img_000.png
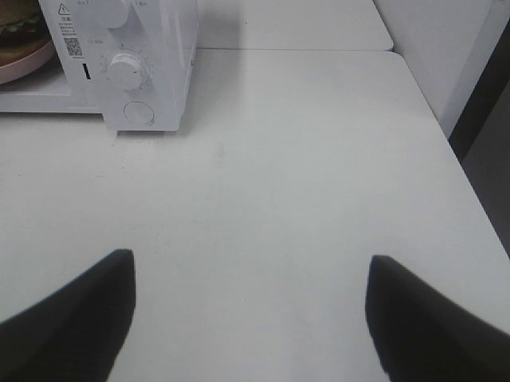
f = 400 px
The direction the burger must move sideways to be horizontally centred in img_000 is right.
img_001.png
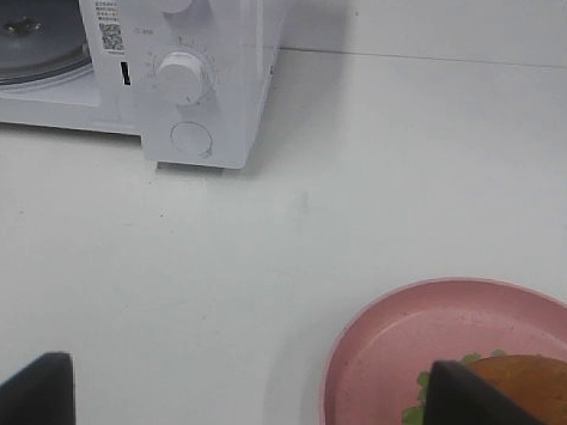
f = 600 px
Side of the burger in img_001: right.
